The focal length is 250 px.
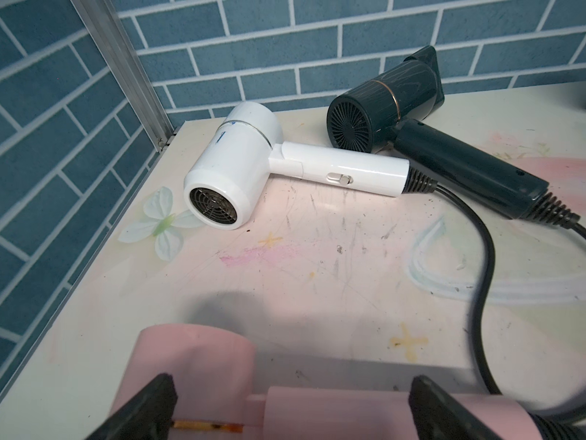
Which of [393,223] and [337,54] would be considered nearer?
[393,223]

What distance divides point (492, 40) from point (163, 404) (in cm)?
47.4

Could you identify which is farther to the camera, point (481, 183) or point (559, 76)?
point (559, 76)

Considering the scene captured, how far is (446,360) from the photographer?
153 mm

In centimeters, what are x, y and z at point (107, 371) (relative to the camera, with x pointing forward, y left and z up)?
(17.8, 13.8, -10.5)

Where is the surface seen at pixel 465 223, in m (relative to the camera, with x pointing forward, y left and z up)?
(0.214, -0.151, -0.004)

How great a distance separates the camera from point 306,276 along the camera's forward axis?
202 mm

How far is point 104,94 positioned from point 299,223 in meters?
0.342

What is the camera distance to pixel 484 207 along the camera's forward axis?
0.222m

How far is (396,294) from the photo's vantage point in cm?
18.4

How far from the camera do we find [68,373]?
18.1 centimetres

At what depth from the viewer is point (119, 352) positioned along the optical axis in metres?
0.186

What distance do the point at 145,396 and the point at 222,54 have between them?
16.31 inches

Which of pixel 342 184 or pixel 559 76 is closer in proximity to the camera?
pixel 342 184

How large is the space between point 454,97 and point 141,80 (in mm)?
461

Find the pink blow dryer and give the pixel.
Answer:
(196, 362)

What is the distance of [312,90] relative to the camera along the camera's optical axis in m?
0.394

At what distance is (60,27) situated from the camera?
0.307m
